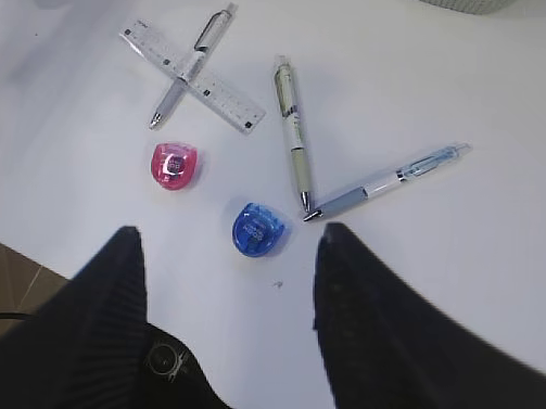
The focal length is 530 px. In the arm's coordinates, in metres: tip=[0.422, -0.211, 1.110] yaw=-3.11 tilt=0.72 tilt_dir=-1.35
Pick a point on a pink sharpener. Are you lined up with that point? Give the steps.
Pink sharpener: pixel (173, 164)
Spot straight below the gripper: (283, 267)
Gap right in the picture ≈ -0.092 m
Gap up in the picture ≈ 0.088 m
Picture right, in the arm's axes = (cos(yaw), sin(yaw)) = (cos(-3.11), sin(-3.11)) = (-1.000, -0.032)
Picture up, in the arm's axes = (-sin(yaw), cos(yaw)) = (0.032, -1.000)
Move = gap right × picture right + gap up × picture up = -0.092 × (-1.000, -0.032) + 0.088 × (0.032, -1.000) = (0.095, -0.085) m
New position = tip + move = (0.422, -0.211) + (0.095, -0.085) = (0.517, -0.296) m
Distance to move = √(0.095² + (-0.085)²) = 0.127 m
Lined up (within 0.02 m)? 0.127 ≥ 0.02, so no
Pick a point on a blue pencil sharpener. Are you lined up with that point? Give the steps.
Blue pencil sharpener: pixel (257, 229)
Spot straight below the gripper: (283, 267)
Gap right in the picture ≈ -0.019 m
Gap up in the picture ≈ 0.030 m
Picture right, in the arm's axes = (cos(yaw), sin(yaw)) = (cos(-3.11), sin(-3.11)) = (-1.000, -0.032)
Picture up, in the arm's axes = (-sin(yaw), cos(yaw)) = (0.032, -1.000)
Move = gap right × picture right + gap up × picture up = -0.019 × (-1.000, -0.032) + 0.030 × (0.032, -1.000) = (0.020, -0.029) m
New position = tip + move = (0.422, -0.211) + (0.020, -0.029) = (0.442, -0.240) m
Distance to move = √(0.020² + (-0.029)²) = 0.035 m
Lined up (within 0.02 m)? 0.035 ≥ 0.02, so no
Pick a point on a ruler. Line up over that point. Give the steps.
Ruler: pixel (147, 40)
Spot straight below the gripper: (283, 267)
Gap right in the picture ≈ -0.124 m
Gap up in the picture ≈ 0.215 m
Picture right, in the arm's axes = (cos(yaw), sin(yaw)) = (cos(-3.11), sin(-3.11)) = (-1.000, -0.032)
Picture up, in the arm's axes = (-sin(yaw), cos(yaw)) = (0.032, -1.000)
Move = gap right × picture right + gap up × picture up = -0.124 × (-1.000, -0.032) + 0.215 × (0.032, -1.000) = (0.131, -0.211) m
New position = tip + move = (0.422, -0.211) + (0.131, -0.211) = (0.553, -0.422) m
Distance to move = √(0.131² + (-0.211)²) = 0.248 m
Lined up before moving (within 0.02 m)? 0.248 ≥ 0.02, so no
